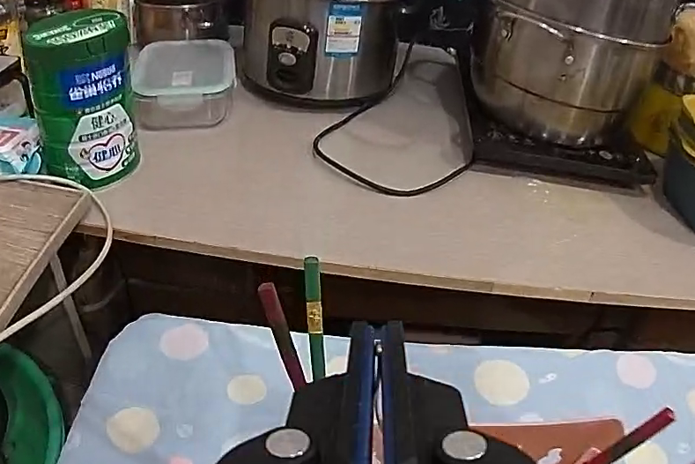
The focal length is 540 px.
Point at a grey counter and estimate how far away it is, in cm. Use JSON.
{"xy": [271, 197], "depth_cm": 62.2}
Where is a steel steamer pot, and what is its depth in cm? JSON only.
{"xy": [580, 11], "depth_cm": 60.4}
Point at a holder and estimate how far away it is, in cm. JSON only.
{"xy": [553, 439], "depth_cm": 29.3}
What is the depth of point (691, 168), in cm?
65.3
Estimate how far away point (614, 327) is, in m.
0.790
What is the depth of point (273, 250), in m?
0.549
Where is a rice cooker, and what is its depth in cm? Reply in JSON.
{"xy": [324, 20], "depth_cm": 70.9}
